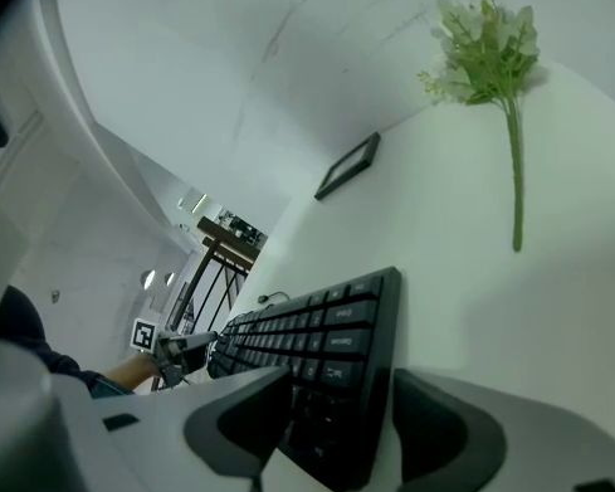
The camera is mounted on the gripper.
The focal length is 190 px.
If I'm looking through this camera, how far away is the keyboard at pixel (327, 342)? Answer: Estimated at 103mm.
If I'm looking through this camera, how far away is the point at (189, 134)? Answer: Estimated at 673mm.
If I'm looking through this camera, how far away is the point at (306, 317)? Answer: Estimated at 130mm.
